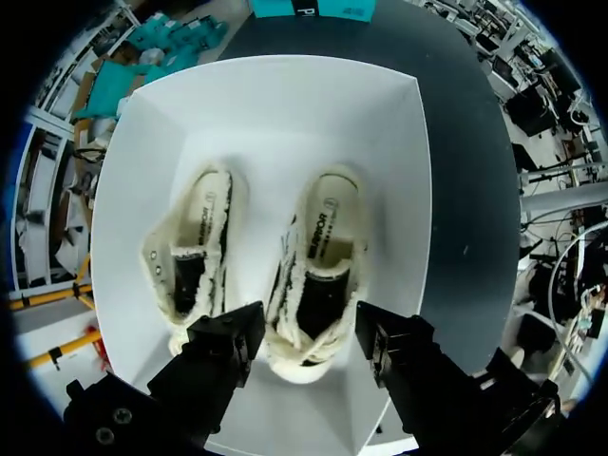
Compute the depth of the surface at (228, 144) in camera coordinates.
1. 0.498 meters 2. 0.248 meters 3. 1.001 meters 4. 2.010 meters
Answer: 2. 0.248 meters
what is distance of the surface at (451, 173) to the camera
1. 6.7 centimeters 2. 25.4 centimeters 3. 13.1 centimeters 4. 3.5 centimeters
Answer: 2. 25.4 centimeters
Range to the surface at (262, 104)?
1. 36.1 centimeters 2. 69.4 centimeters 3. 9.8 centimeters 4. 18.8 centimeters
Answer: 4. 18.8 centimeters
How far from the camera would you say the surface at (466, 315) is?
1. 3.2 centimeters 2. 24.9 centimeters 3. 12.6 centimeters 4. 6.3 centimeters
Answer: 2. 24.9 centimeters
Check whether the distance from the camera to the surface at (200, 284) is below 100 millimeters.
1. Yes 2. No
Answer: 2. No
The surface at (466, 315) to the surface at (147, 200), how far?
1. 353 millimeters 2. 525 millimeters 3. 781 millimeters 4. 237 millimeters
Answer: 2. 525 millimeters
